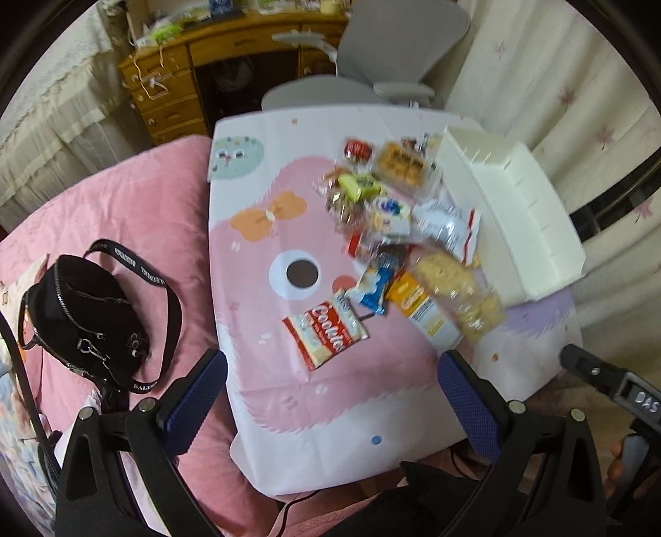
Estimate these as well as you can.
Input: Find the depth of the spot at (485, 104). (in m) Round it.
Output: 0.49m
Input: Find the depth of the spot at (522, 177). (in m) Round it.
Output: 0.42m
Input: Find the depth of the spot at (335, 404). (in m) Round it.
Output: 0.28m
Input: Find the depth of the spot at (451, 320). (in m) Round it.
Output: 0.31m
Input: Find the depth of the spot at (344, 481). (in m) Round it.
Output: 0.25m
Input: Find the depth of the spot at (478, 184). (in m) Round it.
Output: 0.31m
